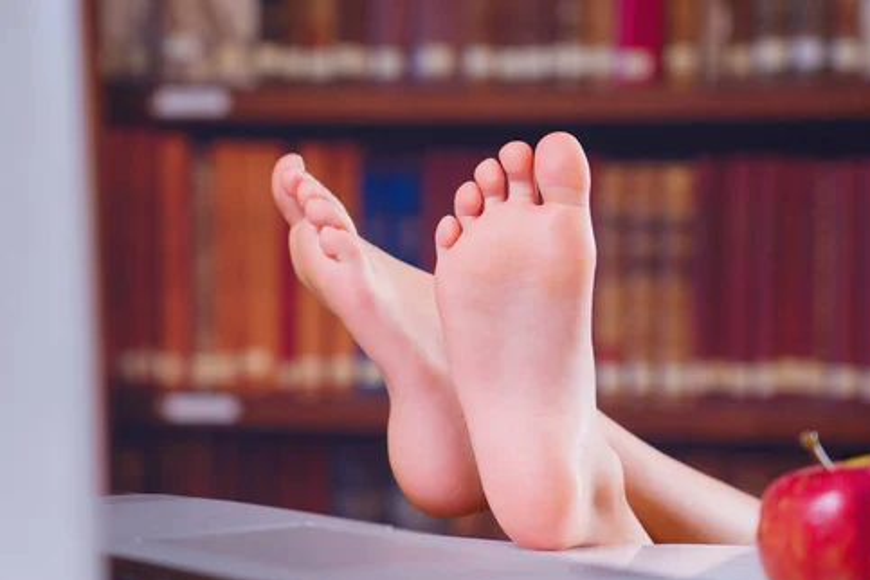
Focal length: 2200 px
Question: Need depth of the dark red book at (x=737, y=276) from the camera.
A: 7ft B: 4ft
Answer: A

